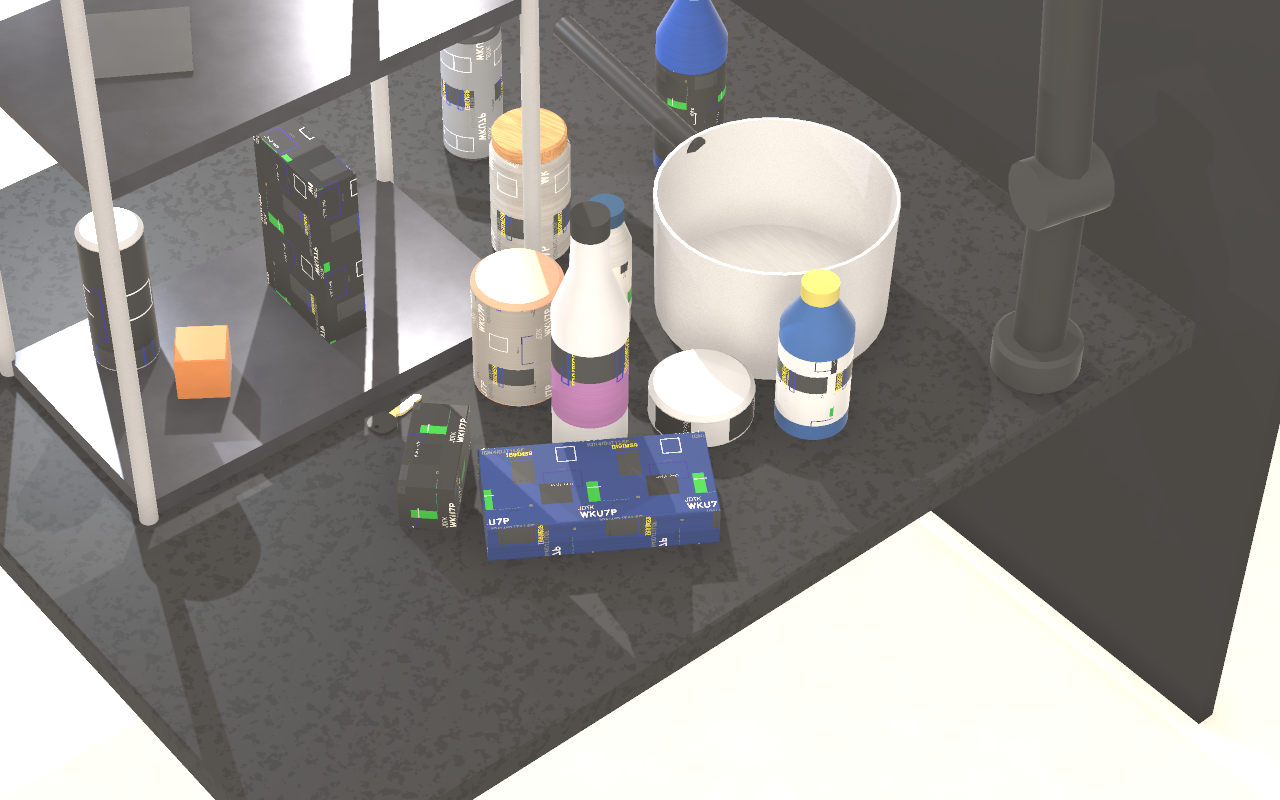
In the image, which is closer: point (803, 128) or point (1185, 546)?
point (803, 128)

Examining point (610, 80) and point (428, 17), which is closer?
point (428, 17)

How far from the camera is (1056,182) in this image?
2.184 meters

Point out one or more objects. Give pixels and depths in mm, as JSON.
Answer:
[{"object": "pot", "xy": [756, 220], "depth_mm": 2463}, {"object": "can", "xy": [471, 93], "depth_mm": 2475}]

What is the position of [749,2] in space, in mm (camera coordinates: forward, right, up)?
(2910, 111, 402)

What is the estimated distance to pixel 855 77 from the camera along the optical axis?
111.23 inches

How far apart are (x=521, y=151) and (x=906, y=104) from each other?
0.568 m

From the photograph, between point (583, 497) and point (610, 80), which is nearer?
point (583, 497)

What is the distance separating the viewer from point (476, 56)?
8.032 feet

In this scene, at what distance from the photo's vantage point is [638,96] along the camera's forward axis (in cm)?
239.8

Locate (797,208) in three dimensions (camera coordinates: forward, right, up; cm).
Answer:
(245.1, 13.4, 16.3)

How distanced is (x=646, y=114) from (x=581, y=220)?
0.303 meters

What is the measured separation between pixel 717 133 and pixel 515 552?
42.7 centimetres

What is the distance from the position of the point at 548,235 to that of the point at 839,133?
25.6 cm

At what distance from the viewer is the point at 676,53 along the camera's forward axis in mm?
2422

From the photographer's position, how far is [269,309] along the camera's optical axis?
2362mm

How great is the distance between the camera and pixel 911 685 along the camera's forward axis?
9.477 feet

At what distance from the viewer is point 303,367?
2.312 metres
